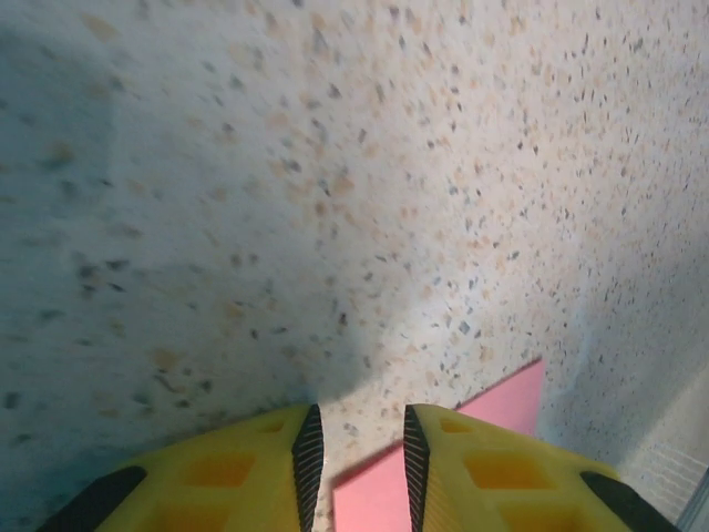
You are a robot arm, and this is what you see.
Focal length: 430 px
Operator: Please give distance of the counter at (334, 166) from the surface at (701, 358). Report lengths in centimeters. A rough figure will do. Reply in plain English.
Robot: 38 cm or so.
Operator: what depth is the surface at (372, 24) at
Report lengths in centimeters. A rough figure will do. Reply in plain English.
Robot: 8 cm or so.
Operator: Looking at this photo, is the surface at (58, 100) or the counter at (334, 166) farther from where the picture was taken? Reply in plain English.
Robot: the counter at (334, 166)
